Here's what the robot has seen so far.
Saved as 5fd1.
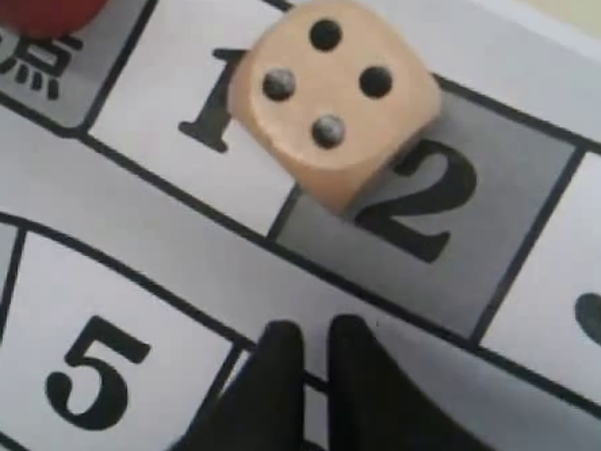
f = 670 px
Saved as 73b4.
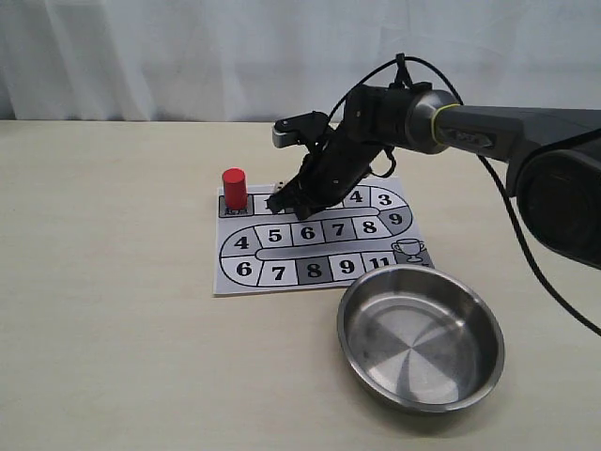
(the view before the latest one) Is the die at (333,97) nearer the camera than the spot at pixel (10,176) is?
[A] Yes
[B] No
A
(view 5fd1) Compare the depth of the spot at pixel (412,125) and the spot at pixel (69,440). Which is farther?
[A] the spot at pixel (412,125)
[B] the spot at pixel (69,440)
B
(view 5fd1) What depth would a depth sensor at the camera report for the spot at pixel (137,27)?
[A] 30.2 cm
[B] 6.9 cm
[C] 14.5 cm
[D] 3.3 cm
C
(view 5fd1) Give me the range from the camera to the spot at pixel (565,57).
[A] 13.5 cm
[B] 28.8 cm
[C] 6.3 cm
A
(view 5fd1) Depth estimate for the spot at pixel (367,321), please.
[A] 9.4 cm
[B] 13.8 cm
B
